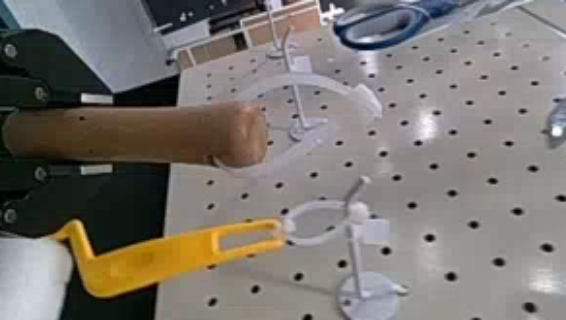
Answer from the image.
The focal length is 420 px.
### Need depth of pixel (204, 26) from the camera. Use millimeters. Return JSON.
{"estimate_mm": 4421}

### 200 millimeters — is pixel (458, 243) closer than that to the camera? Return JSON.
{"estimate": false}

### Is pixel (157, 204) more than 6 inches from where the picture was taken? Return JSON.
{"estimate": true}

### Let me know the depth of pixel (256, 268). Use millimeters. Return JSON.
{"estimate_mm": 286}

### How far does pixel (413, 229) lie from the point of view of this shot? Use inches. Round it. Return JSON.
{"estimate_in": 11}

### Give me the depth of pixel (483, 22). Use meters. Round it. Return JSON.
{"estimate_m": 0.45}

